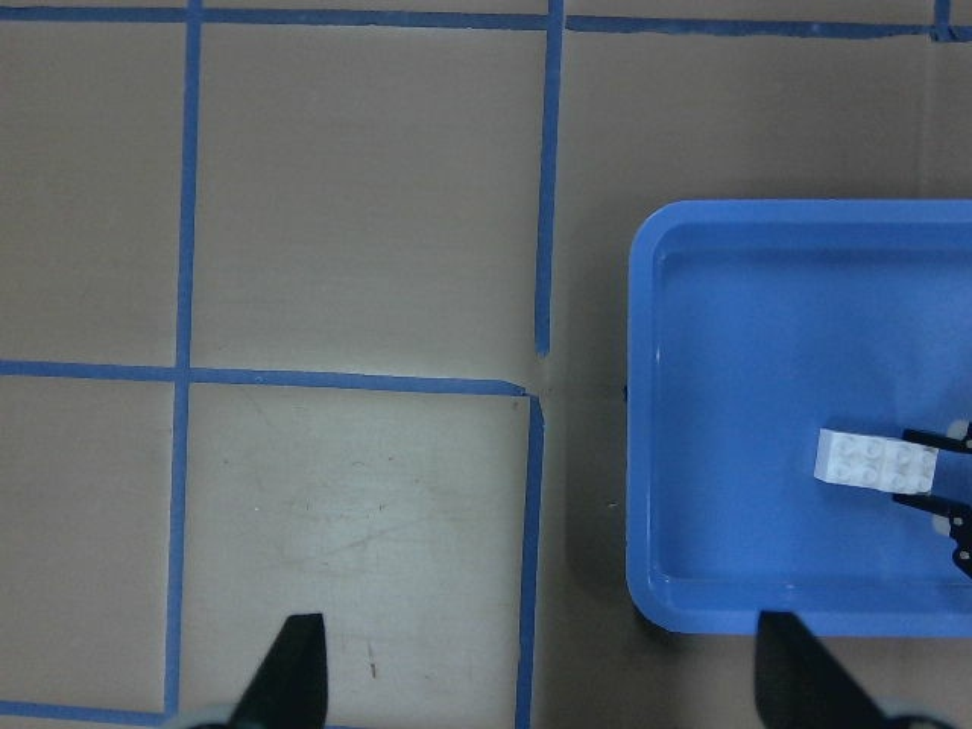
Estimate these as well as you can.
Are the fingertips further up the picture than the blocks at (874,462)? No.
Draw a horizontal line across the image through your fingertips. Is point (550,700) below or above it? Below.
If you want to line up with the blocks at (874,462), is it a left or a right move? Right.
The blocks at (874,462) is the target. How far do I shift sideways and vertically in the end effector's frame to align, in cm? Right 22.6 cm and down 3.1 cm.
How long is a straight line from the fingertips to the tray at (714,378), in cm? 33.2 cm.
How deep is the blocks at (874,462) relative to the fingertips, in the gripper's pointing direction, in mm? 273 mm.
